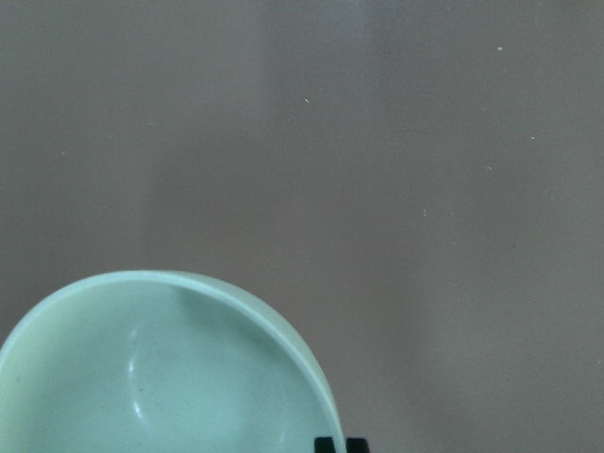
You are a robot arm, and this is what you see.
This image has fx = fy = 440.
depth of point 37,28 relative to point 587,395, how much more
(1) 6 cm
(2) 12 cm

1

What is the true 3D distance from point 473,121 to point 170,108?
(1) 12 cm
(2) 22 cm
(3) 7 cm

2

If I'm looking through this camera, how far away is point 473,121?
(1) 67 cm
(2) 20 cm
(3) 45 cm
(4) 30 cm

4

How far away does point 547,266 sit from the point where this was shot?
(1) 14 cm
(2) 62 cm
(3) 30 cm

3

Please determine how far apart point 320,267 and point 437,106 are.
(1) 9 cm
(2) 21 cm
(3) 6 cm
(4) 14 cm

4

Please report the distance between the lens and point 170,108.
(1) 34 cm
(2) 57 cm

1

What depth does the camera see point 320,267 at?
(1) 32 cm
(2) 46 cm

1

Depth of point 437,106 from the viewer?
(1) 30 cm
(2) 14 cm

1

